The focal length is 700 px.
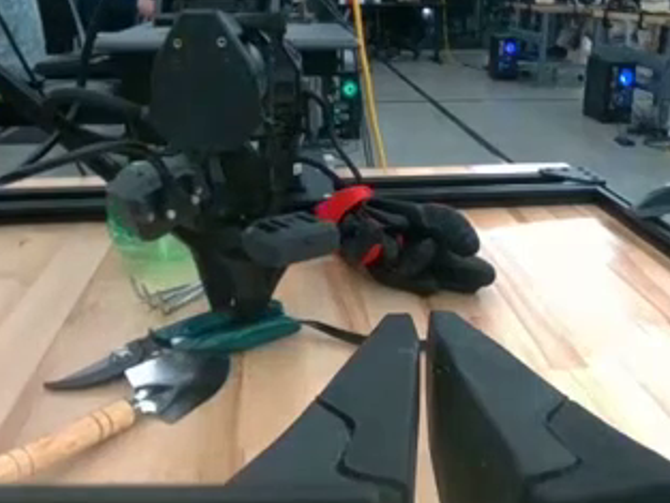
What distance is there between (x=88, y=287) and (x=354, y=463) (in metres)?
0.572

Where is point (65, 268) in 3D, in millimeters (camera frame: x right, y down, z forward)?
(-243, 15, 633)

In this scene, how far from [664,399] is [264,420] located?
248 mm

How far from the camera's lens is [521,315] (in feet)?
1.759

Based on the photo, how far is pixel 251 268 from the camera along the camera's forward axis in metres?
0.478

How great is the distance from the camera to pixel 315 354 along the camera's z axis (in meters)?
0.485

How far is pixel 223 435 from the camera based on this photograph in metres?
0.404

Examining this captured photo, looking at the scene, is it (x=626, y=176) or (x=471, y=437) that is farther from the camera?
(x=626, y=176)

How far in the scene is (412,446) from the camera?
0.218 ft

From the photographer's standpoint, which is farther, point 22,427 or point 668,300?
point 668,300

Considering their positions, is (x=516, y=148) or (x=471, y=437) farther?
(x=516, y=148)

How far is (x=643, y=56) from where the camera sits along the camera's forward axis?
496.8 cm

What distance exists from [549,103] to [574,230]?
5.683m

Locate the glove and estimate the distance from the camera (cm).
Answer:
(405, 240), 58.0 cm

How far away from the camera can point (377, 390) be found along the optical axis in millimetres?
76

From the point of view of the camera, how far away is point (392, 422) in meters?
0.069

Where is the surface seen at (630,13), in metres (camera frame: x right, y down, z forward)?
(2.196, -1.764, 4.986)

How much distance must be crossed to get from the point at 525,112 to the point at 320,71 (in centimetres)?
479.9
